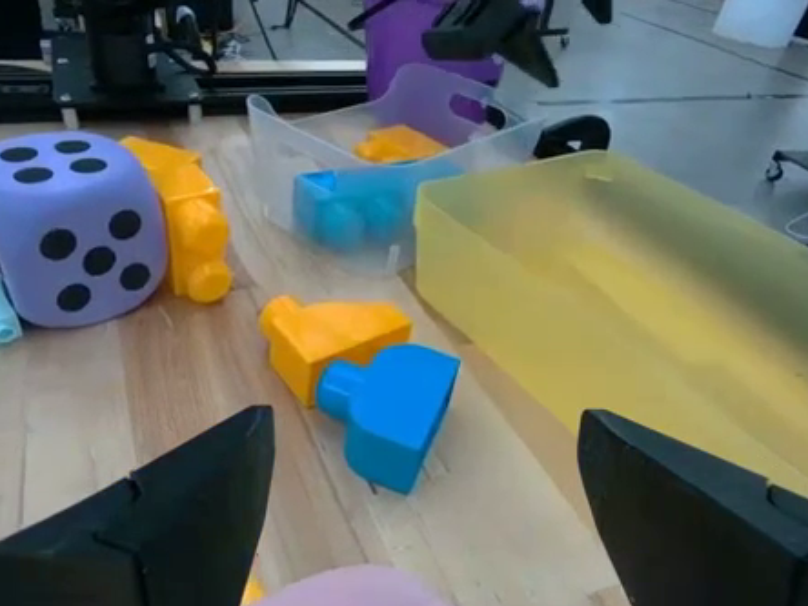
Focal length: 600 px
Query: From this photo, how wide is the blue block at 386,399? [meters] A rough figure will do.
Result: 0.06 m wide.
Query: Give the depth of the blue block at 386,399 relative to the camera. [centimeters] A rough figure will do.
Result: The blue block at 386,399 sits about 26 cm away.
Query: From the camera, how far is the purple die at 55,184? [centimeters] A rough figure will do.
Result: 28 cm from the camera.
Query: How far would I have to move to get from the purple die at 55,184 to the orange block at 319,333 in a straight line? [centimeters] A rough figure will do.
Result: About 14 cm, straight-line.
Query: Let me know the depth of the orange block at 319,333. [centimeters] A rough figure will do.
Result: Somewhere near 29 cm.
